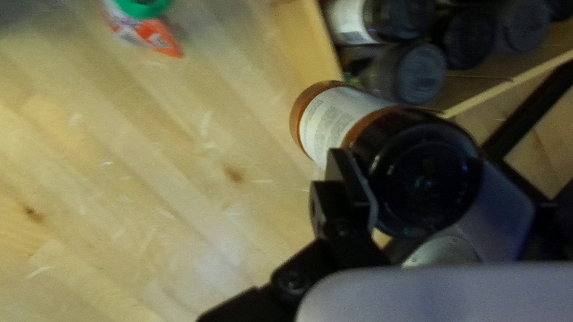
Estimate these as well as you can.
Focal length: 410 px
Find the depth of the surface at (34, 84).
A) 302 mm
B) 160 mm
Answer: A
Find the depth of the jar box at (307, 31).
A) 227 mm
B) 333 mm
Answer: B
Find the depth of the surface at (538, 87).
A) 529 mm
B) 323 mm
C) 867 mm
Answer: A
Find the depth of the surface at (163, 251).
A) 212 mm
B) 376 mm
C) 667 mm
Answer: B
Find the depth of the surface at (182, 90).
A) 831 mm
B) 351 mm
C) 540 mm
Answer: B
